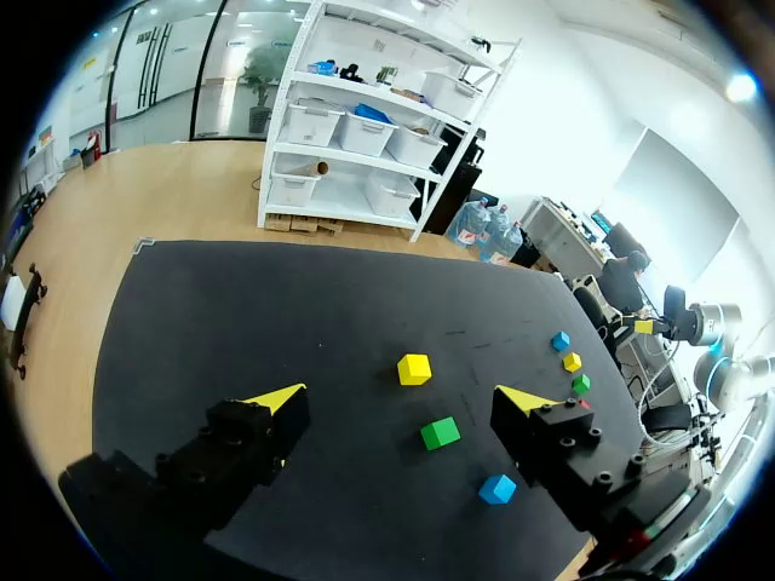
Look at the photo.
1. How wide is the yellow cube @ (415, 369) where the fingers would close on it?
4.0 cm
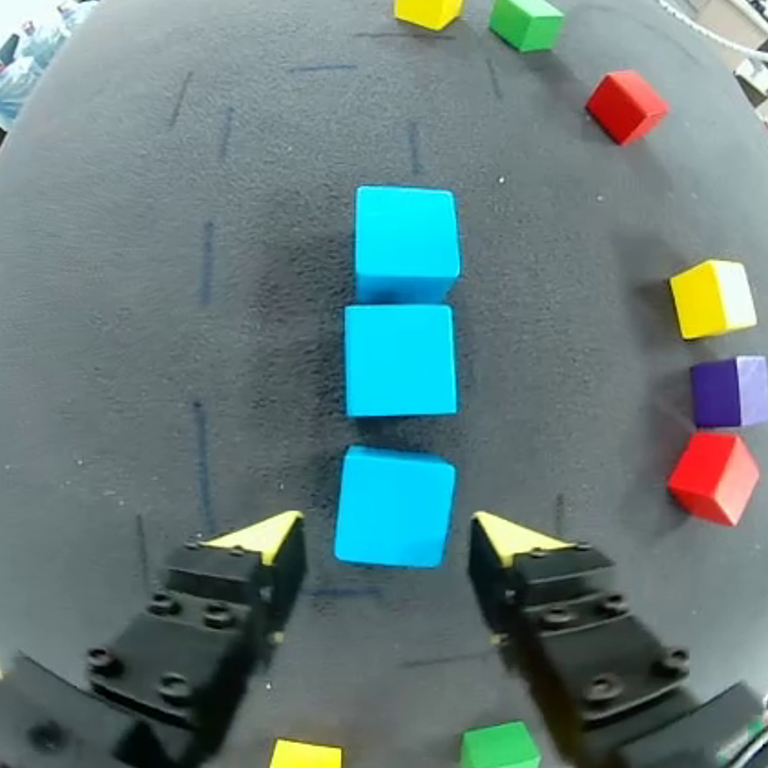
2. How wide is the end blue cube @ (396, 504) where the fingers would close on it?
3.1 cm
